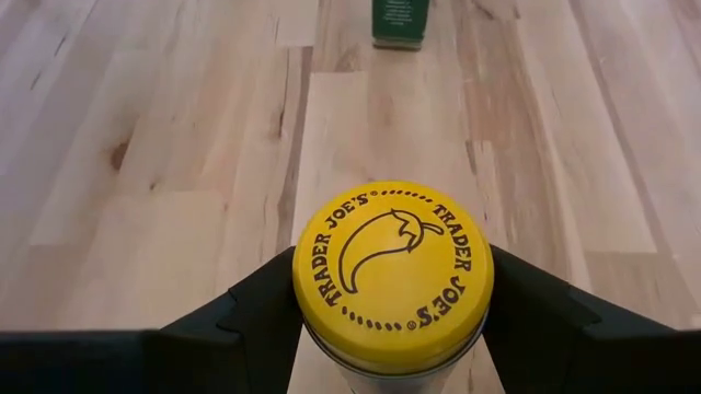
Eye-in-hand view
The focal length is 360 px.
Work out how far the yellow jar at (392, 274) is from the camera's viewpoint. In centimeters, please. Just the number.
8.0
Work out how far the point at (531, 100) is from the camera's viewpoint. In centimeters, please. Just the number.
26.5
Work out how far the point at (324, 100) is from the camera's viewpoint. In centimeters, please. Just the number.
27.3
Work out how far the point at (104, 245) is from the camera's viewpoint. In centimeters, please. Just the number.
22.8
